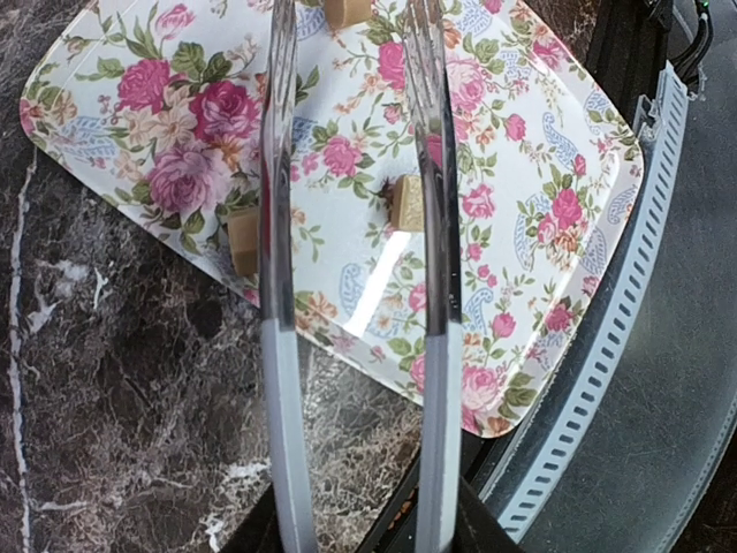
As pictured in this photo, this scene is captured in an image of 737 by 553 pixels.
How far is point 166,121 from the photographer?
14.5cm

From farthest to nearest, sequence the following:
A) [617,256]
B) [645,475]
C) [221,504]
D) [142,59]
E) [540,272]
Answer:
[645,475], [617,256], [540,272], [221,504], [142,59]

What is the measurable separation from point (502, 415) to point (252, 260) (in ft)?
0.507

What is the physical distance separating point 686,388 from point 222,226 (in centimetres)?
41.2

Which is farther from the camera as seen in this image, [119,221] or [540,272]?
[540,272]

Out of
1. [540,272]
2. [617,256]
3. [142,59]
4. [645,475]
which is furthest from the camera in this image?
[645,475]

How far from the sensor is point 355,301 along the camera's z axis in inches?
6.95

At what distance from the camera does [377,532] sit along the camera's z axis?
0.064 metres

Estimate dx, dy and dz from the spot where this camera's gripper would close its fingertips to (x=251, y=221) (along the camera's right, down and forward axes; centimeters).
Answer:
(-4.2, -7.5, 4.9)

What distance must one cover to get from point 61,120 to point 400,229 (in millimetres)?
159

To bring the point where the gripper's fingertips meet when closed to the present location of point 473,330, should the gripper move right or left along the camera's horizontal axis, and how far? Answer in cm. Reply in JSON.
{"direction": "right", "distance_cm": 5.6}

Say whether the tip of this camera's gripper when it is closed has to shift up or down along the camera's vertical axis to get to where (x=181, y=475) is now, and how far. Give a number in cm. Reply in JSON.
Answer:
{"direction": "down", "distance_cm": 4.3}

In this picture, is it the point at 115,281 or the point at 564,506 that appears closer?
the point at 115,281

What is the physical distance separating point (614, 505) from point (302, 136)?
384 mm

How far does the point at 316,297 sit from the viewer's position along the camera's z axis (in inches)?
6.76

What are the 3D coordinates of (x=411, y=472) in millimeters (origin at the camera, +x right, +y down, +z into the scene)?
(29, 108, 200)

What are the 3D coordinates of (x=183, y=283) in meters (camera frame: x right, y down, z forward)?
(-0.075, 0.003, 0.158)

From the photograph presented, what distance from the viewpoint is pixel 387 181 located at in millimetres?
174

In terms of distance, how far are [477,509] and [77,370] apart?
0.173 metres

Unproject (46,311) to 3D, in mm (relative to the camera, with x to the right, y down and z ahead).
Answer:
(-141, 15, 140)

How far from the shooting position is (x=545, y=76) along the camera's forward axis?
195 millimetres

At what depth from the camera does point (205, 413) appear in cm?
16.6

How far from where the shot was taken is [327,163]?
0.166 metres

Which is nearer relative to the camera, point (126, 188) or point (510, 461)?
point (126, 188)

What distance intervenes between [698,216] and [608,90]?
15.5 cm

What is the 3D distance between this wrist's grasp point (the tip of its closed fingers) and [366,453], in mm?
105

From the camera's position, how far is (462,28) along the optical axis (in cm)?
17.7
